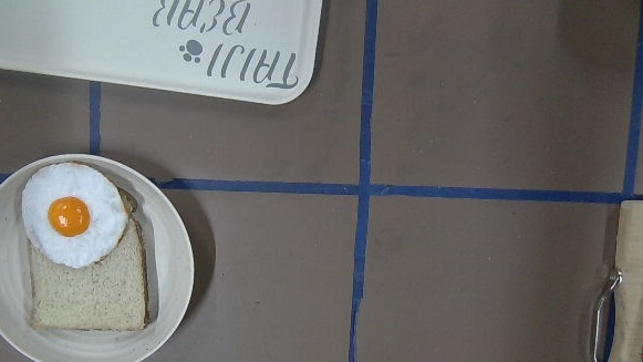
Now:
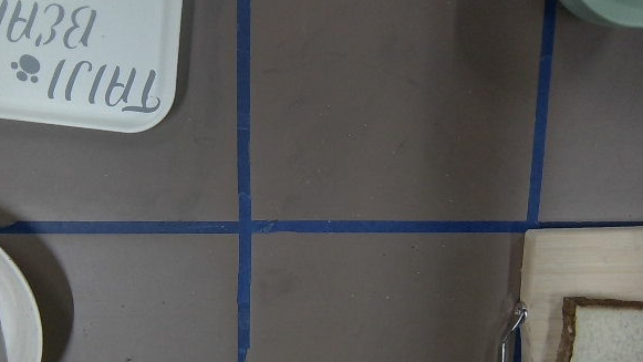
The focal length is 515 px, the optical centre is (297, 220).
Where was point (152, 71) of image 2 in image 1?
[293, 54]
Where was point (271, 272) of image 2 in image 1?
[385, 231]
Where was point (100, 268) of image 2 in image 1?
[239, 221]
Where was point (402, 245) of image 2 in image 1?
[504, 211]
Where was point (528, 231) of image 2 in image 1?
[624, 202]
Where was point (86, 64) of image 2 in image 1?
[240, 48]
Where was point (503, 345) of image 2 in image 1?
[598, 311]
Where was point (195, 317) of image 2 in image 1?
[316, 267]
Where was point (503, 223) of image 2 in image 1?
[599, 194]
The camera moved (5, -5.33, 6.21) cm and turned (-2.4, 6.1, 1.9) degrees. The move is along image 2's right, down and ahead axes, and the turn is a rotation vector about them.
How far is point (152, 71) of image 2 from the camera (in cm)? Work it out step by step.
In image 1: (293, 54)
Lens distortion: small
With the camera's turn undone = (293, 54) rotated by (2.4, -6.1, -1.9) degrees = (231, 30)
Disparity in x = 231 - 152 = 79 px
Pixels from centre = 231 - 297 = -66 px
Depth = (focal length · move right - pixels from centre · move ahead) / disparity = (515 · 5 - (-66) · 6.21) / 79 = (2575 - (-409.86)) / 79 = 2984.86 / 79 = 37.8 cm
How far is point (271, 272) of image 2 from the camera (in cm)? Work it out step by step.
In image 1: (385, 231)
Lens distortion: small
With the camera's turn undone = (385, 231) rotated by (2.4, -6.1, -1.9) degrees = (329, 207)
Disparity in y = 207 - 272 = -65 px
Pixels from centre = 207 - 220 = -13 px
Depth = (focal length · move down - pixels from centre · move ahead) / disparity = (515 · (-5.33) - (-13) · 6.21) / (-65) = (-2744.95 - (-80.73)) / (-65) = -2664.22 / (-65) = 41.0 cm
